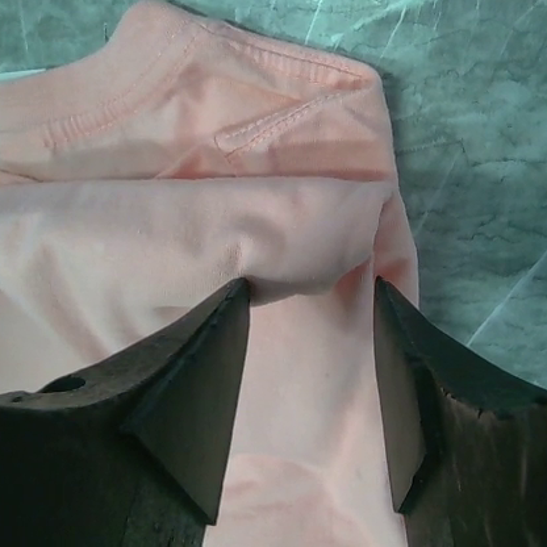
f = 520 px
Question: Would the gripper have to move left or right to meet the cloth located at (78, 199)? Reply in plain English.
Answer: Left.

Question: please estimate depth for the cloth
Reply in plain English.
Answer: The cloth sits about 17.2 centimeters away.

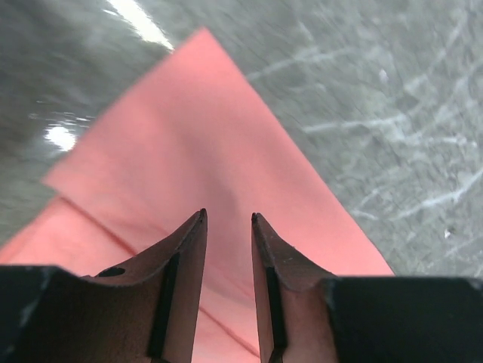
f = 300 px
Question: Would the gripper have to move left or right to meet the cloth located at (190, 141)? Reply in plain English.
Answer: Left.

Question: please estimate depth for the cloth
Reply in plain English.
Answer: The cloth sits about 17.5 centimeters away.

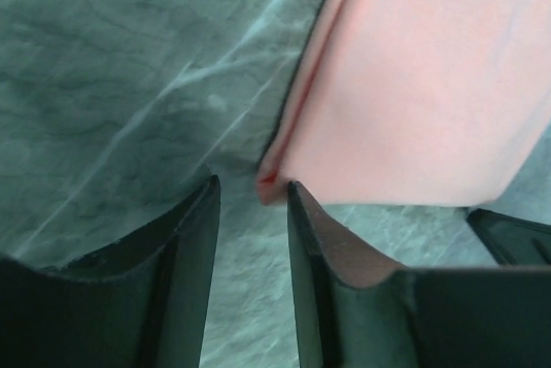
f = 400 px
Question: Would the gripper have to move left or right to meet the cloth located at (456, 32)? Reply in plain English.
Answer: Right.

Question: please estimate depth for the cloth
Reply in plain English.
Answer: The cloth sits about 17.9 centimeters away.

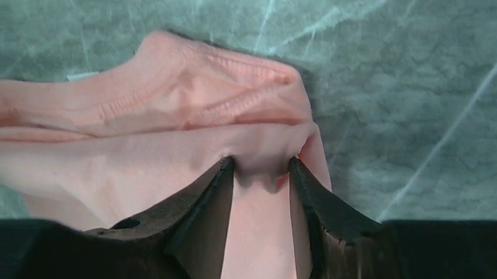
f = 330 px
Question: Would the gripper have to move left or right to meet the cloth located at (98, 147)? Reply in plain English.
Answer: Left.

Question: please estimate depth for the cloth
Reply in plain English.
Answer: The cloth sits about 20.0 centimeters away.

